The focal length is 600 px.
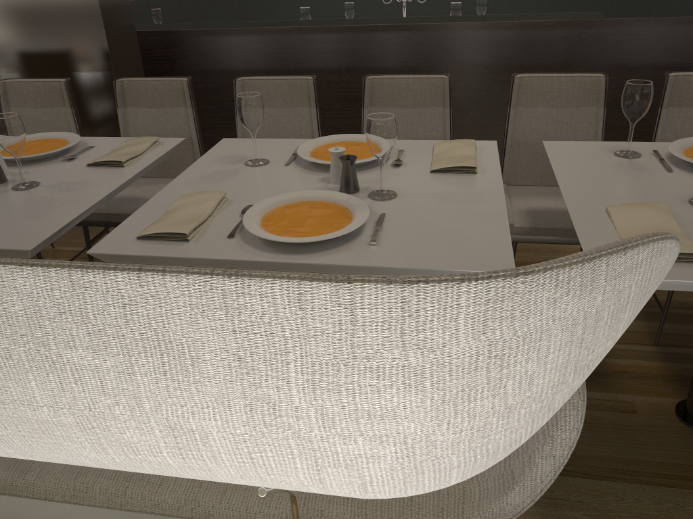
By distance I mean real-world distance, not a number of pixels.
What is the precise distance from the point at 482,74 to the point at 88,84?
2160 millimetres

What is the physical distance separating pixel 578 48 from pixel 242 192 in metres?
2.33

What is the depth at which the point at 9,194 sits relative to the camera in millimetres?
1833

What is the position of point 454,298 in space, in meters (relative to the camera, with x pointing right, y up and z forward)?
(0.11, -0.07, 0.61)

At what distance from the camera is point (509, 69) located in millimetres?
3355

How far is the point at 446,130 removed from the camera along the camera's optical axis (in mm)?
2479

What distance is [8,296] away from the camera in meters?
0.70

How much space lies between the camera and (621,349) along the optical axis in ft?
7.32

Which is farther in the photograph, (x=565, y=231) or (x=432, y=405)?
(x=565, y=231)

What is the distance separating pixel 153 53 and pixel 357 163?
234 cm

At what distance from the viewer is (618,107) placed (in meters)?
3.34

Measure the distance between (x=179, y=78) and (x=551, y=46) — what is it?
1981mm

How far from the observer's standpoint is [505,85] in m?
3.40

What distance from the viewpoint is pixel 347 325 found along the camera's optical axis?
633 millimetres

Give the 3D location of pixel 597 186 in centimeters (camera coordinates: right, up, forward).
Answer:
(70, 13, 168)

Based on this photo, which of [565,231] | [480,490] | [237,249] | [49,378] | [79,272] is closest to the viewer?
[79,272]

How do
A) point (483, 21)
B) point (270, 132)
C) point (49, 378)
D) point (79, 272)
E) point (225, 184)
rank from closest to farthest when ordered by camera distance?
point (79, 272) → point (49, 378) → point (225, 184) → point (270, 132) → point (483, 21)

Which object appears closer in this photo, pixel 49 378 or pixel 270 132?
pixel 49 378

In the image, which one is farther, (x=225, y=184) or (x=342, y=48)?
(x=342, y=48)

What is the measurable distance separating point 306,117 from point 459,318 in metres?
2.06

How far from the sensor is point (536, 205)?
227 cm

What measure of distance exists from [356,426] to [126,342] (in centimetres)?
28

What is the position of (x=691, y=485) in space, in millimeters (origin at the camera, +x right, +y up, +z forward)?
(964, -702, 1674)
